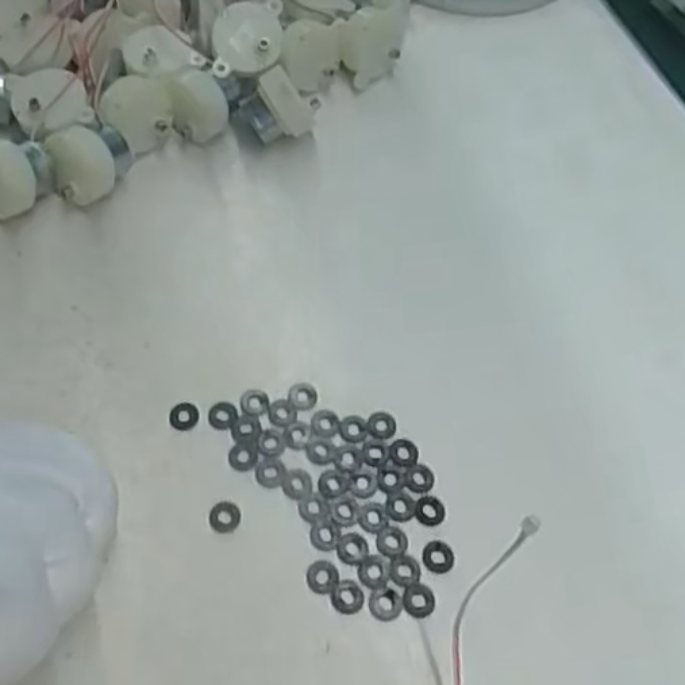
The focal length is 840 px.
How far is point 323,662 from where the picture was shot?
278 mm

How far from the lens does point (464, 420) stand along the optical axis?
318 mm

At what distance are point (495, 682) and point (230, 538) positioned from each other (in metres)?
0.095

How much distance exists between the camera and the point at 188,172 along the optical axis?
37.7 cm

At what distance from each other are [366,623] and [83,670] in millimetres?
89

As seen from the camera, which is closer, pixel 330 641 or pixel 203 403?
pixel 330 641

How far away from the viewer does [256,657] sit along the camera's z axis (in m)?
0.277

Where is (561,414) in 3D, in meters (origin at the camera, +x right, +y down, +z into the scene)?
(0.081, 0.025, 0.320)

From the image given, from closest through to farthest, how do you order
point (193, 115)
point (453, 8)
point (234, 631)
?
1. point (234, 631)
2. point (193, 115)
3. point (453, 8)

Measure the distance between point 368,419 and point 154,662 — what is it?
0.352ft

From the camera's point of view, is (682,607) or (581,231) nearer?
(682,607)

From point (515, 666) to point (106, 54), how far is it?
30.0 centimetres

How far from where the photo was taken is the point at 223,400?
0.316 metres

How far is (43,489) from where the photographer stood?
9.79 inches

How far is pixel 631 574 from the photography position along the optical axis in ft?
0.973

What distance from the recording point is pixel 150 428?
12.21 inches

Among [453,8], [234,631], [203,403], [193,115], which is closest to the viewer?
[234,631]

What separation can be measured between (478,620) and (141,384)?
0.144m

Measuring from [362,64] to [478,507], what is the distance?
0.216 meters

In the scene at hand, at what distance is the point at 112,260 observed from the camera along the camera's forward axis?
34.3cm

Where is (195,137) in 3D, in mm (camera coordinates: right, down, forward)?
(-67, -94, 370)

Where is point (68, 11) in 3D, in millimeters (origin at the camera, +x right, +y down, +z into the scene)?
(-126, -152, 366)

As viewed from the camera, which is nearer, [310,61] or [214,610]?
[214,610]
